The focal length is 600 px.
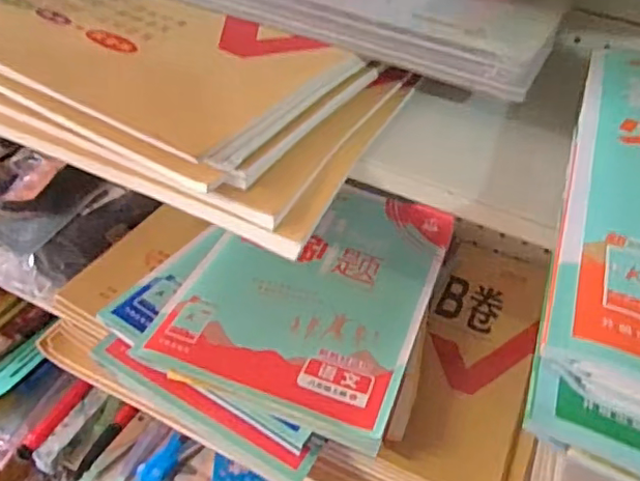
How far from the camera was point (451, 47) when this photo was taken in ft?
1.169

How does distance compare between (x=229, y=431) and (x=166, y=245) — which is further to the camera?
(x=166, y=245)

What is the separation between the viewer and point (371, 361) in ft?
1.590

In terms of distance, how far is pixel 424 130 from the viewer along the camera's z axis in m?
0.379

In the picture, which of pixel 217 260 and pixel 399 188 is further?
pixel 217 260

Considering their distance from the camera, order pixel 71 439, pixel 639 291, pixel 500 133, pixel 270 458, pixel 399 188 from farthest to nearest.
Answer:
pixel 71 439
pixel 270 458
pixel 500 133
pixel 399 188
pixel 639 291

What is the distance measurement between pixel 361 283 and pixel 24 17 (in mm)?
338

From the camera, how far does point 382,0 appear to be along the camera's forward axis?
0.572 metres

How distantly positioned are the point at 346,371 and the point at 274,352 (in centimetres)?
6.0

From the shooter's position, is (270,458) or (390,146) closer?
(390,146)

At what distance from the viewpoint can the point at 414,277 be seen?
56.1 cm

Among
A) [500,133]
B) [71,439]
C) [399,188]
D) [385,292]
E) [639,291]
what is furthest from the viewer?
[71,439]

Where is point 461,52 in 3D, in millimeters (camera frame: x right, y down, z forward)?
(83, -111, 353)

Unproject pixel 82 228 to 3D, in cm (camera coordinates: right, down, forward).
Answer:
(-25.0, -1.3, 63.1)

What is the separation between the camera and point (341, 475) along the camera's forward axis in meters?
0.491

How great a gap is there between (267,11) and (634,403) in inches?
12.46

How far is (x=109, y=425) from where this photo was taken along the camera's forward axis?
90.0 cm

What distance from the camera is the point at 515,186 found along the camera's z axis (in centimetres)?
34.0

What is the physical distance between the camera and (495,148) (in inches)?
14.58

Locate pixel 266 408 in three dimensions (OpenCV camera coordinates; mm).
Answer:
(-40, 128, 454)

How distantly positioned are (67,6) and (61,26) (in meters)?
0.030

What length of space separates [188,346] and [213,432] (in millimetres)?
70

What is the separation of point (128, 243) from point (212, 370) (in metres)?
0.206
